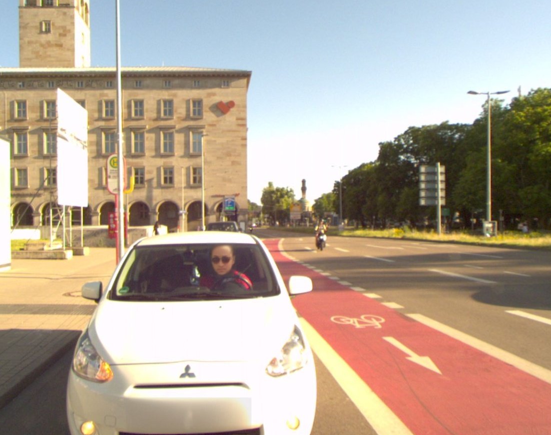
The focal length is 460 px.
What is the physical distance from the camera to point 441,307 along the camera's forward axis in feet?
29.3

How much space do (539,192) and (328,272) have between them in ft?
160

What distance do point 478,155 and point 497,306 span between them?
205 ft

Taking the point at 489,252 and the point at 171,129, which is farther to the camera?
the point at 171,129

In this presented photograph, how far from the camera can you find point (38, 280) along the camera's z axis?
12200 mm

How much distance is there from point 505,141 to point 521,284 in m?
50.6

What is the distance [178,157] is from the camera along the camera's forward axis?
5503 centimetres

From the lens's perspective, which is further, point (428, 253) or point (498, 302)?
point (428, 253)

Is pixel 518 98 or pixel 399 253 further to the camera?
pixel 518 98

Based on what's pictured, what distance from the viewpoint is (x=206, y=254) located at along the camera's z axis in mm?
4198

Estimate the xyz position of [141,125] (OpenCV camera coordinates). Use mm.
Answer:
(-16652, -11177, 54260)

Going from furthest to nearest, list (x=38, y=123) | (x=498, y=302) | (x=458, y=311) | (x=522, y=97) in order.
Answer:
1. (x=522, y=97)
2. (x=38, y=123)
3. (x=498, y=302)
4. (x=458, y=311)

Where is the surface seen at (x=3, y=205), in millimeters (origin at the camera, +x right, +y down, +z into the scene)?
(-8532, -354, 13310)

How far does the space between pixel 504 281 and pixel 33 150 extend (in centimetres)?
5476

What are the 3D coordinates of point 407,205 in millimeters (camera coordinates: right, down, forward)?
(20276, -1850, 75364)

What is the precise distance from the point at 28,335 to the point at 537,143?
63.4 m

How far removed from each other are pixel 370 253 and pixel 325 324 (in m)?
15.0

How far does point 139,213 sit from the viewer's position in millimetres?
57772

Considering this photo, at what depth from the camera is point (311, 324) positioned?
24.2ft

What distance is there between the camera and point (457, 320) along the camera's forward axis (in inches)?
310

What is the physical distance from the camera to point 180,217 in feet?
192

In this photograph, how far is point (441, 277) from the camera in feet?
42.4

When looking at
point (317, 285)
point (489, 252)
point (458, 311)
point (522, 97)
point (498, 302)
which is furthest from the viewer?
point (522, 97)
